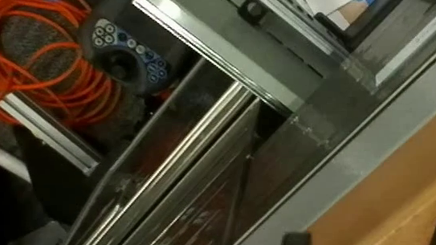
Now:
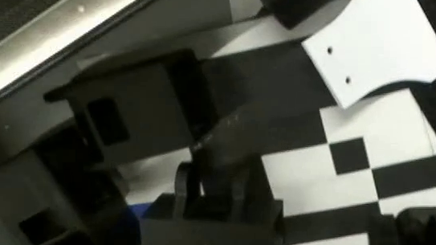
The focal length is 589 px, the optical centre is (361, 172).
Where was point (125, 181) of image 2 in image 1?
out of view
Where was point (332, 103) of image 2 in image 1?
out of view
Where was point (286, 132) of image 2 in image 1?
out of view
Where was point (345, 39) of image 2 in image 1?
out of view
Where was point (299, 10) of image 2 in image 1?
out of view
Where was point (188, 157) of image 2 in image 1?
out of view
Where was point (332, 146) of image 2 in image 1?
out of view
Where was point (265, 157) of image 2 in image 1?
out of view
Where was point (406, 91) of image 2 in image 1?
out of view
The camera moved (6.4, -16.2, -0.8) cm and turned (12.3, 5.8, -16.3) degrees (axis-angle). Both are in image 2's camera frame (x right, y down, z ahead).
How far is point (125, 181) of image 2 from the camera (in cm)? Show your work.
Match in image 1: out of view, so can't triangulate
Depth by eye ≈ 36.3 cm
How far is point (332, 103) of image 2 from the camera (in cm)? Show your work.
Match in image 1: out of view, so can't triangulate
Depth by eye ≈ 33.5 cm
